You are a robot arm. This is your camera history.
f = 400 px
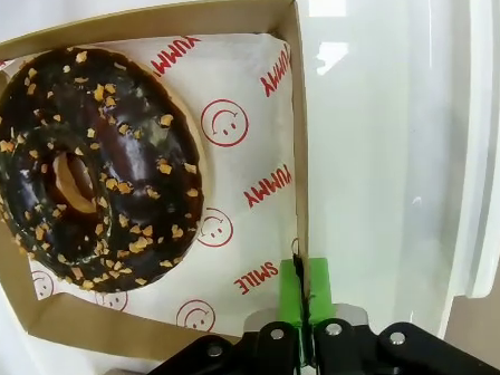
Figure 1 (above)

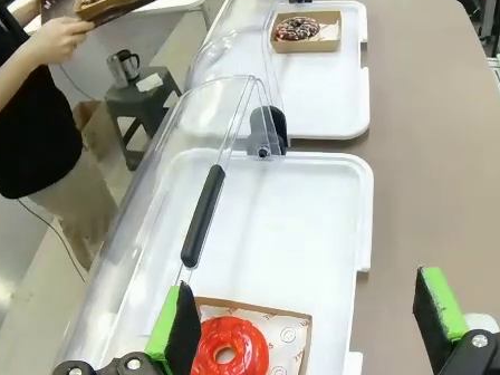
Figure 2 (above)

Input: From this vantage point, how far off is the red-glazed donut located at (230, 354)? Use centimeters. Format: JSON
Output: {"estimate_cm": 41}
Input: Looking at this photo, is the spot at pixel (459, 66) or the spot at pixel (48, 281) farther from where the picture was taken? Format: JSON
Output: {"estimate": "spot at pixel (48, 281)"}
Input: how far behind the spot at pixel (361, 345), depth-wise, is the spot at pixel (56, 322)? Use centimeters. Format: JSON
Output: {"estimate_cm": 104}
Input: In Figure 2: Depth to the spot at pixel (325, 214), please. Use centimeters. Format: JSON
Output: {"estimate_cm": 53}
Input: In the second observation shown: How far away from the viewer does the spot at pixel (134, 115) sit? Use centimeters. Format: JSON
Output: {"estimate_cm": 169}
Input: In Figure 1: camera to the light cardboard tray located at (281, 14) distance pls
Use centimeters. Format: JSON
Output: {"estimate_cm": 11}
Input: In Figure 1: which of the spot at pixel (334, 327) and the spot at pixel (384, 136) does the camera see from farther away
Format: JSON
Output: {"estimate": "spot at pixel (384, 136)"}
